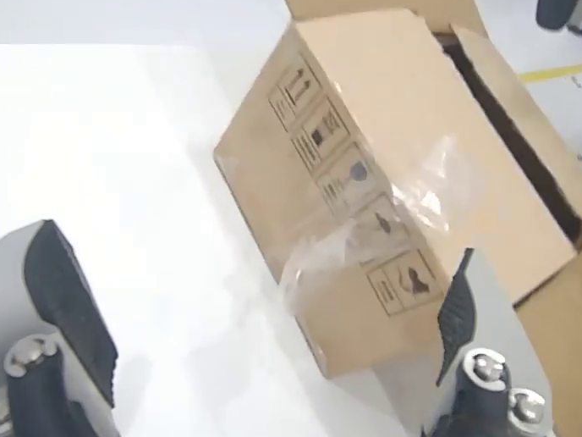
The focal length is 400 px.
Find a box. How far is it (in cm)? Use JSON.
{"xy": [384, 145], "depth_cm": 25.2}
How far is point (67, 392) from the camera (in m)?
0.076
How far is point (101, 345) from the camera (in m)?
0.105
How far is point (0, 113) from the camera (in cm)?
31.7
